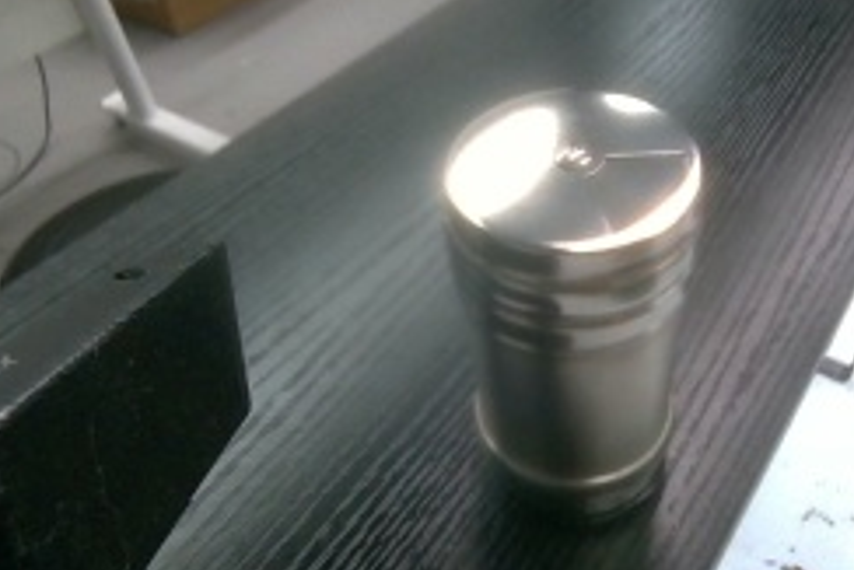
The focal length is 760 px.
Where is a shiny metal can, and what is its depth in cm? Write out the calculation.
Location: (575, 162)
Opposite edges: (467, 304), (680, 304)
Size in pixels = 680 - 467 = 213 px
True size ~ 3.4 cm
Depth = focal length * true size / size in pixels = 760 * 3.4 / 213 = 12.1 cm
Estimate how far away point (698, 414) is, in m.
0.18
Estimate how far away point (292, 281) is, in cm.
21.1
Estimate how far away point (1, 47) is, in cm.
145.0
